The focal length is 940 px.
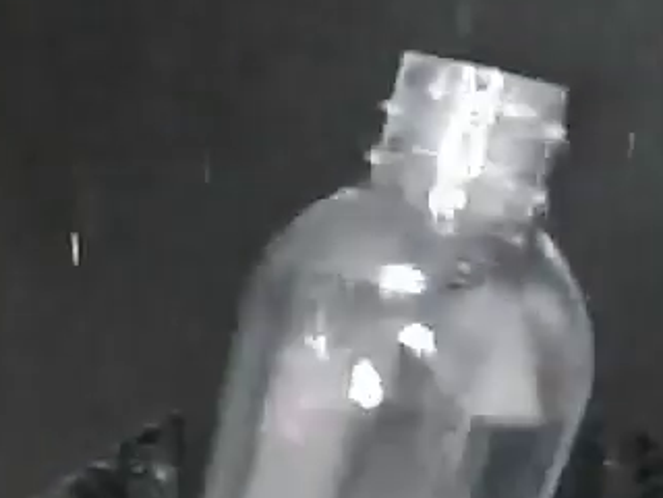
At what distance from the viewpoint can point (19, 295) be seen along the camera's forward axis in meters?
0.13

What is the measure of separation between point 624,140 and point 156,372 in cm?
7.0

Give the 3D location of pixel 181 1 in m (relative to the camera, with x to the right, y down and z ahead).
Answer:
(-0.018, -0.029, 0.114)

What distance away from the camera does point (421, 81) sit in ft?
0.38

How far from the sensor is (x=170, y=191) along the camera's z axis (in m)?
0.12

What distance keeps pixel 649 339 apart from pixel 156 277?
68 mm

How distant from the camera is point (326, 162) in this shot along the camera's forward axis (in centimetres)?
12.1

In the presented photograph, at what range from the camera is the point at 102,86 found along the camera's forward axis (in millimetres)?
118

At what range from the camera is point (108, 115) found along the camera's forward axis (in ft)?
0.39

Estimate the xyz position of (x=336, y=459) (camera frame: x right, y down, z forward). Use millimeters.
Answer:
(1, 24, 108)

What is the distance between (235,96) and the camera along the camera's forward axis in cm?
11.8

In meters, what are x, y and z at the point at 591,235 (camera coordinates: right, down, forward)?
(0.034, -0.002, 0.125)

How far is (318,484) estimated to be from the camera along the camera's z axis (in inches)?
4.27

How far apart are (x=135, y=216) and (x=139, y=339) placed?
0.060ft

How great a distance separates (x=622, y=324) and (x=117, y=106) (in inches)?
2.87

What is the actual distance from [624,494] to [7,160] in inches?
3.43

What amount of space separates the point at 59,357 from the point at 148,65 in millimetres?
44

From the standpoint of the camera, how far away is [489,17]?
0.11 meters
